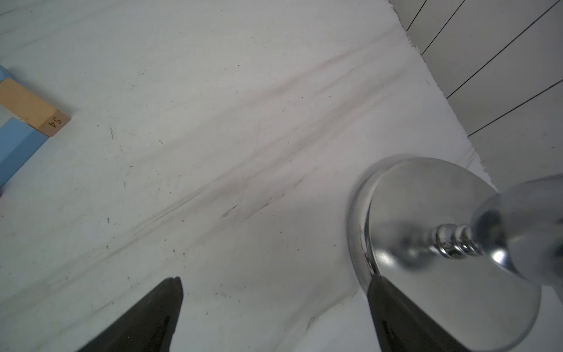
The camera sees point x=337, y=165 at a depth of 20.5cm.
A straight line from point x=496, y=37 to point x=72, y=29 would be 52.2cm long.
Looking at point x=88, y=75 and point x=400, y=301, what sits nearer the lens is point x=400, y=301.
